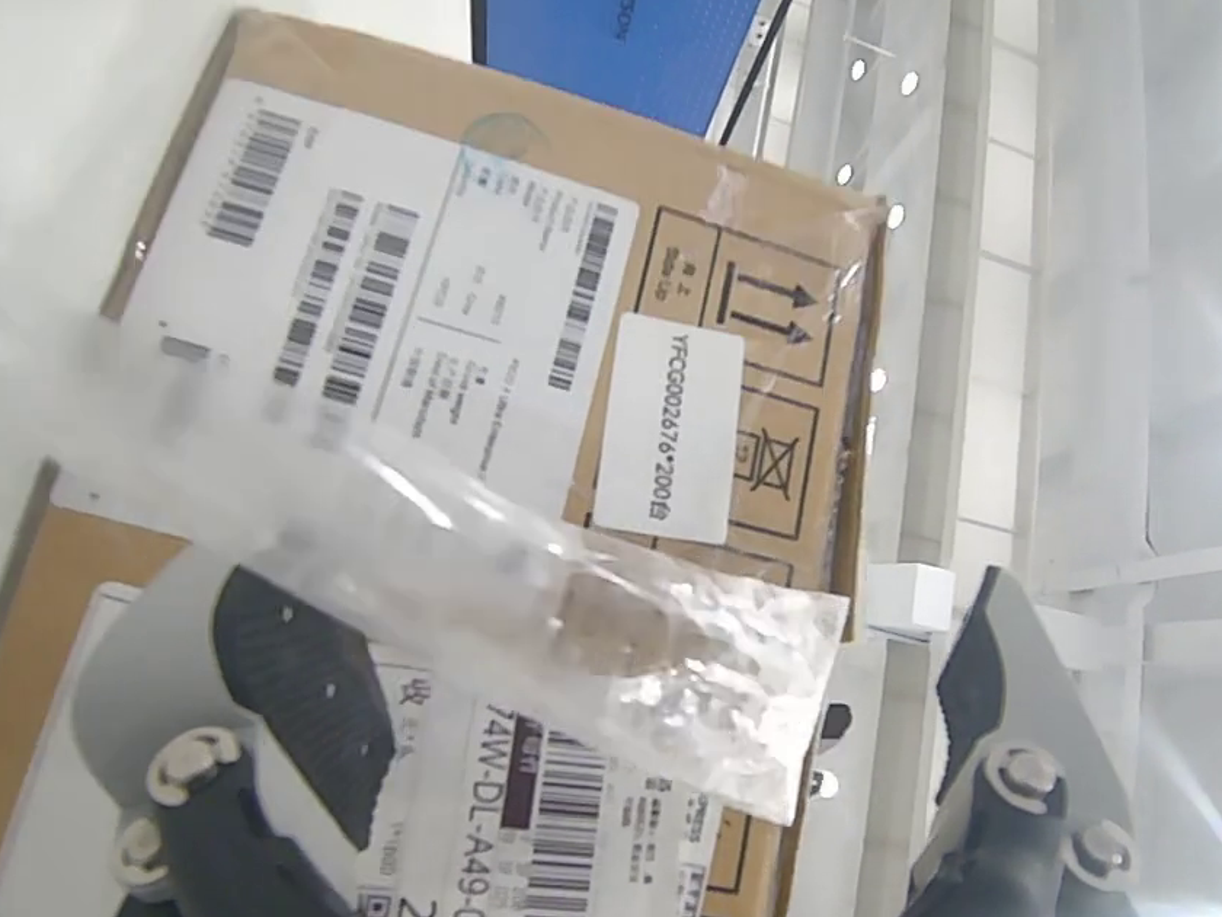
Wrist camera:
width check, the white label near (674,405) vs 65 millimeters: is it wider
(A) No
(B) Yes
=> A
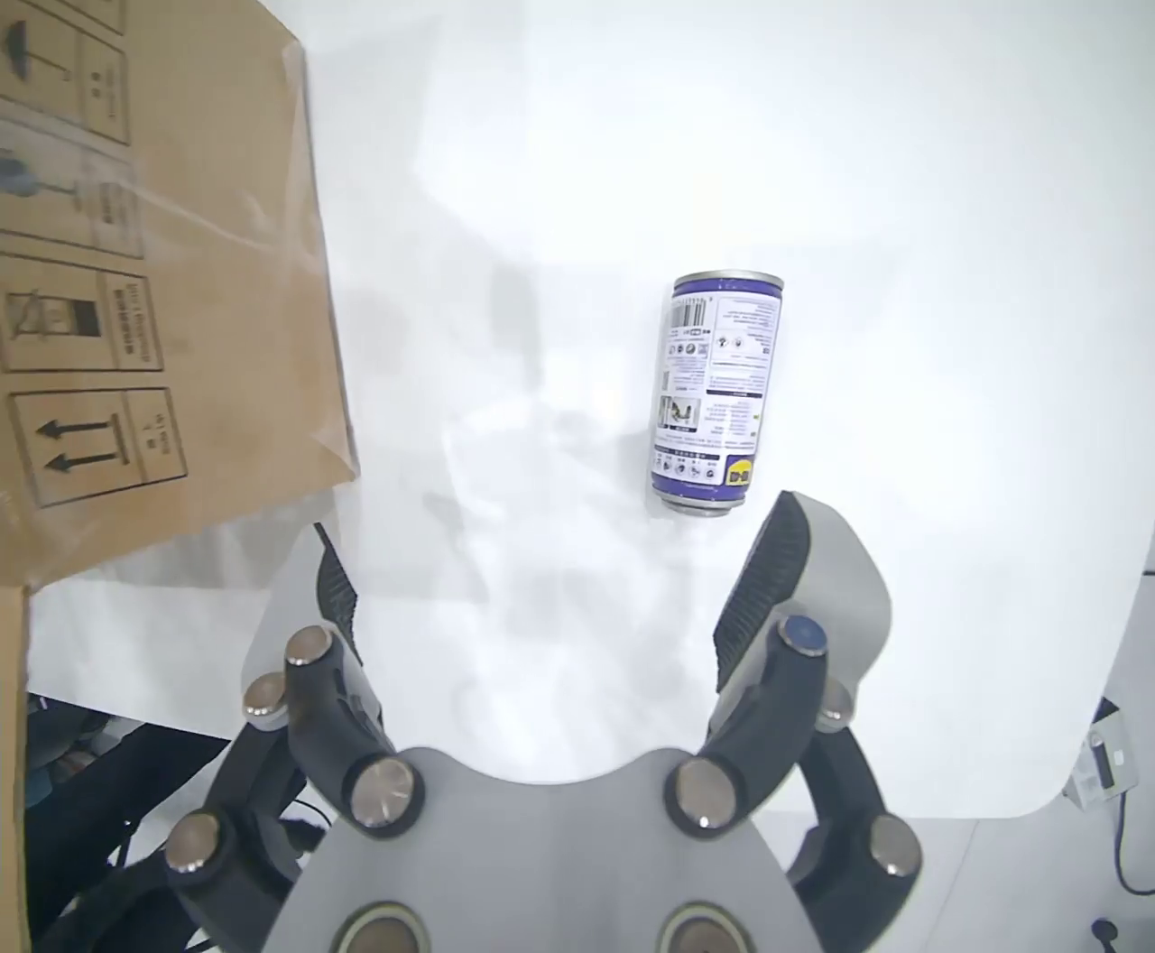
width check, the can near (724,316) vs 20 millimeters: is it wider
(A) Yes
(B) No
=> A
